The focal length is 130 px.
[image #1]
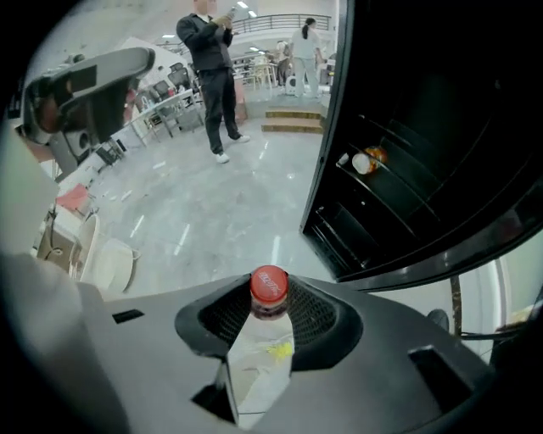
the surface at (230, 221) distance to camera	864 mm.
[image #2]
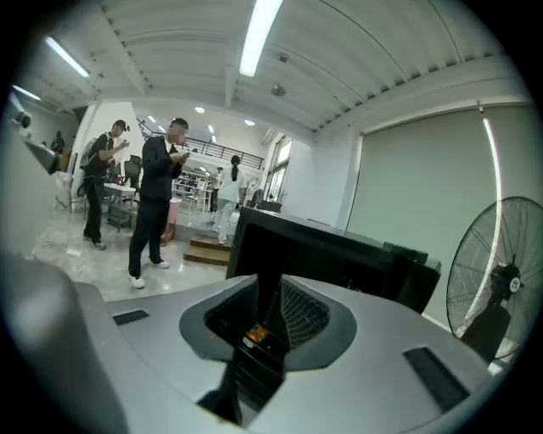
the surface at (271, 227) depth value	275 mm.
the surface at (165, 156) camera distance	923 mm.
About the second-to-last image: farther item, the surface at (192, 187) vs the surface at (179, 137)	The surface at (179, 137).
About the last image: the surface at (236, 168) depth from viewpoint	2252 mm.
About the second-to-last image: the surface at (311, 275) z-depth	649 mm.
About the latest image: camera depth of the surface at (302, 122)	2426 mm.
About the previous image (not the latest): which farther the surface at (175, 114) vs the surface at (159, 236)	The surface at (175, 114).
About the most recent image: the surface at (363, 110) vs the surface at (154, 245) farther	The surface at (363, 110).
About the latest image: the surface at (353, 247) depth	191 mm.
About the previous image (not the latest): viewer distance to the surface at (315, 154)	1287 mm.
